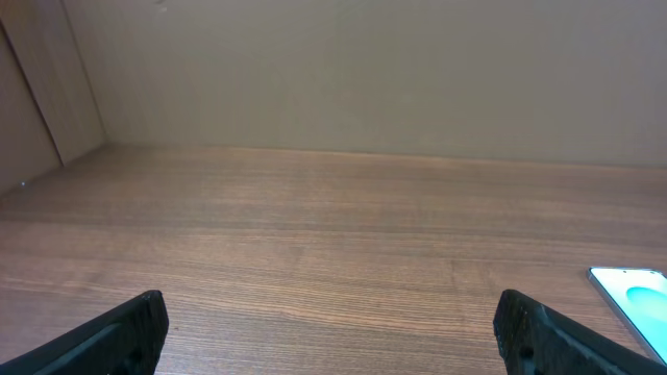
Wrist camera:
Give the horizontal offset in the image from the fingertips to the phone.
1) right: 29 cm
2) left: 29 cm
1)
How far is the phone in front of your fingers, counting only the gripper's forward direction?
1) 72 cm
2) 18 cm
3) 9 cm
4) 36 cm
2)
